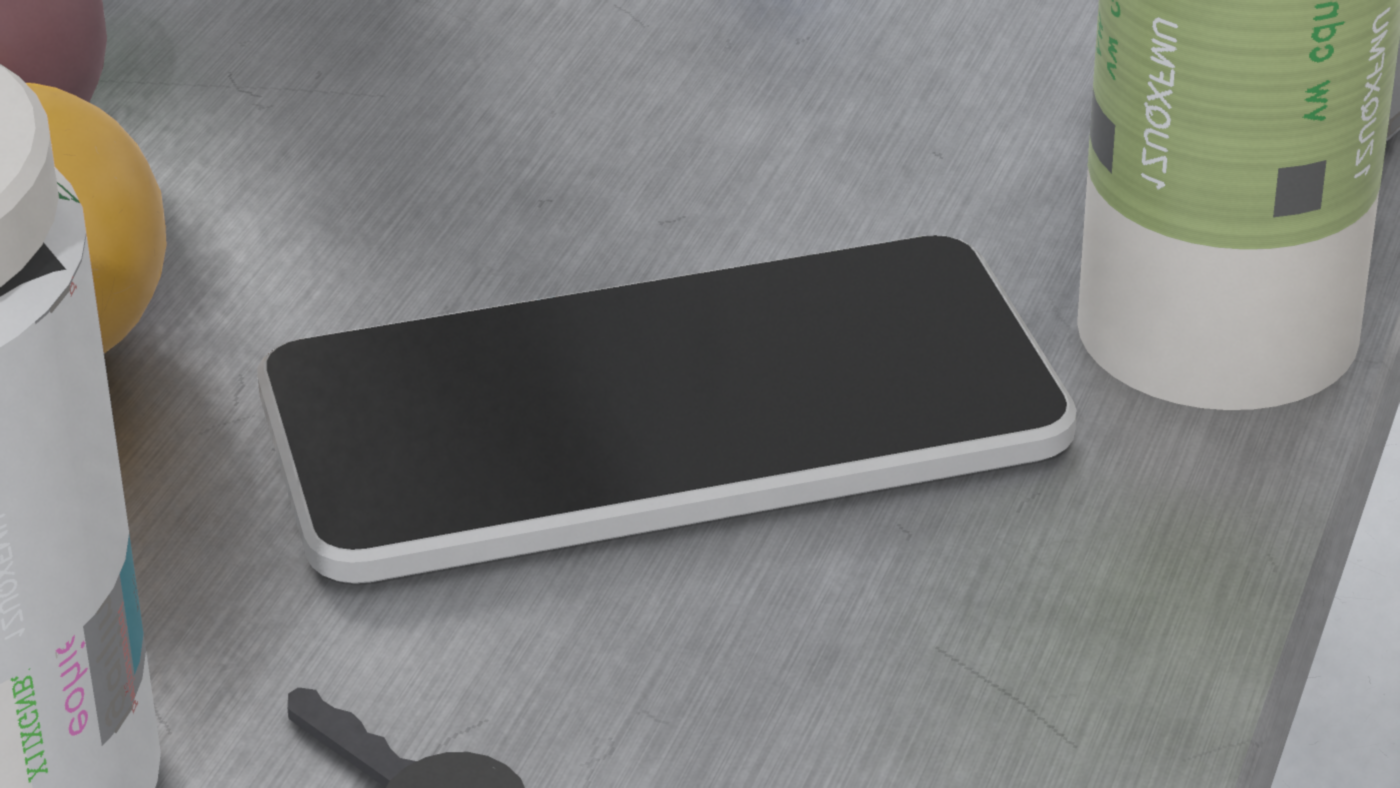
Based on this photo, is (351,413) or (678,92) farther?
(678,92)

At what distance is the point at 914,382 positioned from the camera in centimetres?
68.5

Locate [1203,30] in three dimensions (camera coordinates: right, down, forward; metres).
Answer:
(0.097, -0.070, 0.640)

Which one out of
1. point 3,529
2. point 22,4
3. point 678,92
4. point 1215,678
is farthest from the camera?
point 678,92

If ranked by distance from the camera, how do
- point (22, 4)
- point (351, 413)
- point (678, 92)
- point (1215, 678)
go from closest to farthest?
point (1215, 678) → point (351, 413) → point (22, 4) → point (678, 92)

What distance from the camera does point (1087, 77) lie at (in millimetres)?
798

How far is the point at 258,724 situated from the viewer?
2.016 feet

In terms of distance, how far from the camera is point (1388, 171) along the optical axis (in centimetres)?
76.3

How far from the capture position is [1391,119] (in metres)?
0.76

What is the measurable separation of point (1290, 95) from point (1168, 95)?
2.4cm

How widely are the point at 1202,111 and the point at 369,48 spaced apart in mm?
244

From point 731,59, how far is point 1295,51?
0.20m

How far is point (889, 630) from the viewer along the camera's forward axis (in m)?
0.63

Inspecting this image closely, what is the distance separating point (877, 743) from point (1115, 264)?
13.0 centimetres

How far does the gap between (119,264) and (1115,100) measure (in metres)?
0.20

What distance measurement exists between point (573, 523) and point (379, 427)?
0.05 metres

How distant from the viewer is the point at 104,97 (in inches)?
31.33

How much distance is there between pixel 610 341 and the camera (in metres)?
0.70

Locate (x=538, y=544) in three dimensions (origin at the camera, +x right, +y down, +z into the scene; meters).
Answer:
(-0.032, 0.029, 0.651)

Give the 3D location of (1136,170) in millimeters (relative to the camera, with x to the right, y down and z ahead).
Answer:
(88, -45, 668)

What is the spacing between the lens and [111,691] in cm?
56.4

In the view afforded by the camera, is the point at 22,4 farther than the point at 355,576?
Yes
